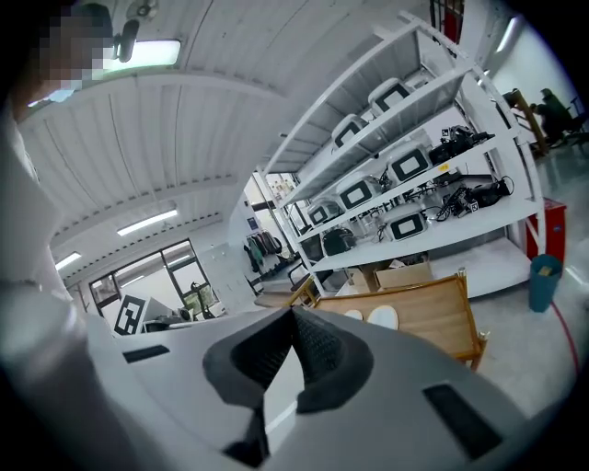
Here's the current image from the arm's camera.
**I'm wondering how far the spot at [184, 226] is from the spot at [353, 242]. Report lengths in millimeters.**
4320 mm

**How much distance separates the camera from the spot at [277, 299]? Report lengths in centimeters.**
269.7 cm

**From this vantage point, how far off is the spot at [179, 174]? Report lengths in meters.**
1.828 m

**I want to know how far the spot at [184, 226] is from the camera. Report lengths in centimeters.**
343.8 cm

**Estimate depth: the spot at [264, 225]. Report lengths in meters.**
5.353 m

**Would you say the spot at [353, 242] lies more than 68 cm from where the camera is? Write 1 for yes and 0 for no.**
1

